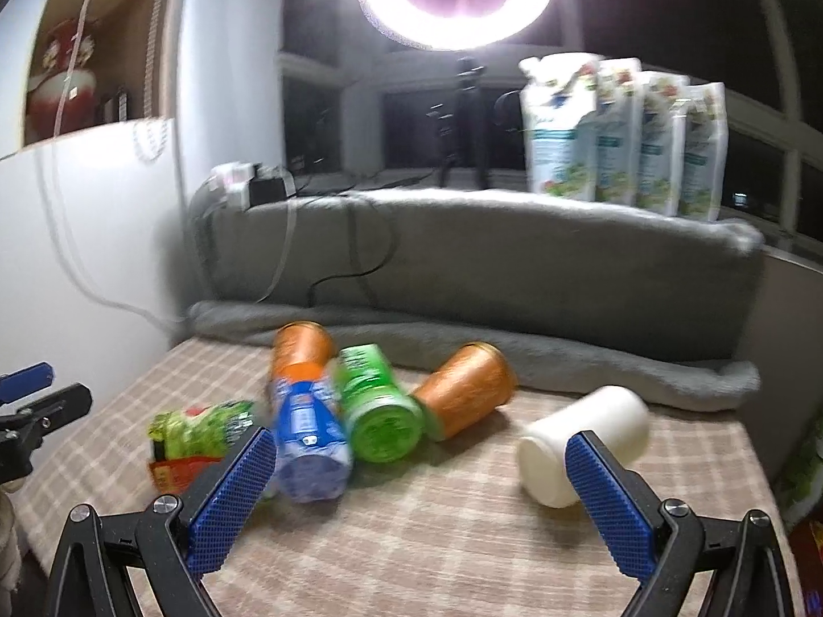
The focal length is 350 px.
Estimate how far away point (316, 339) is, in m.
0.39
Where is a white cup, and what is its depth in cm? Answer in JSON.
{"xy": [613, 412], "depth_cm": 23.3}
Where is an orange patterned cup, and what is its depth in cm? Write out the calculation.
Location: (477, 381)
Endpoints: (444, 363), (481, 419)
Apparent size = sqrt((481 - 444)**2 + (419 - 363)**2) = 67 px
True size ~ 6.2 cm
Distance = focal length * true size / apparent size = 350 * 6.2 / 67 = 32.4 cm
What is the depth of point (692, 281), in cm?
30.8
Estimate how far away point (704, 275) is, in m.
0.30
